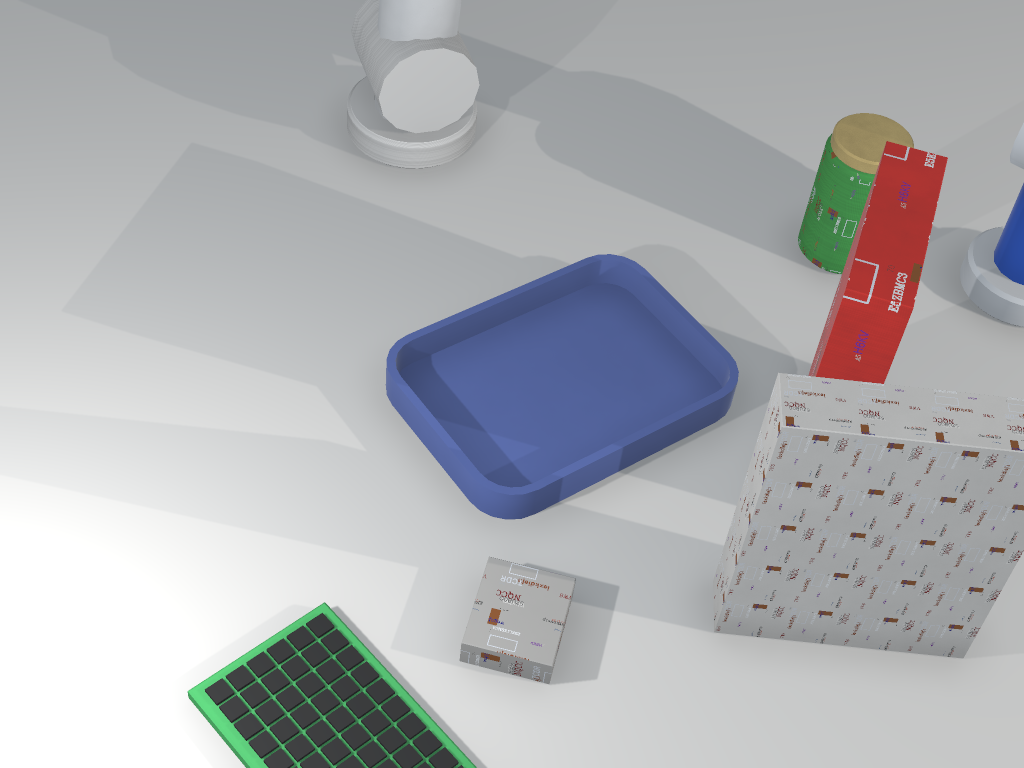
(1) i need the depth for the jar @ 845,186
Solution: 1.48 m
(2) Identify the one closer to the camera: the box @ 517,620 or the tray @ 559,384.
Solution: The box
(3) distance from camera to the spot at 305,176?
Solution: 1.60 m
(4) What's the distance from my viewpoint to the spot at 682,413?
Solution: 1.38 m
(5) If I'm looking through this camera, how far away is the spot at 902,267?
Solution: 1.17 m
